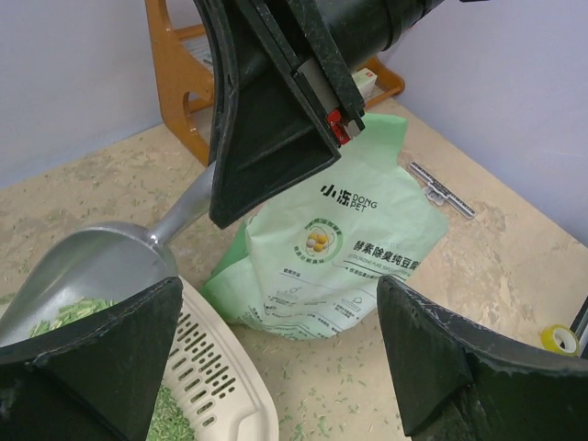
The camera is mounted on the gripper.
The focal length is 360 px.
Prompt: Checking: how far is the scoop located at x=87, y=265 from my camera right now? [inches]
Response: 9.2

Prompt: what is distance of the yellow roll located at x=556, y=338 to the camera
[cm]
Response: 52.5

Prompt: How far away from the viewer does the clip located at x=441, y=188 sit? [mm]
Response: 656

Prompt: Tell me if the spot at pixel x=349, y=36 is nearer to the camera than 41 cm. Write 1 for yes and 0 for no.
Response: 1

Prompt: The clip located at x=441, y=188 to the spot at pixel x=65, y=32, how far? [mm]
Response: 621

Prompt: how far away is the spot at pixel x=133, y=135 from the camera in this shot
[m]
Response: 0.610

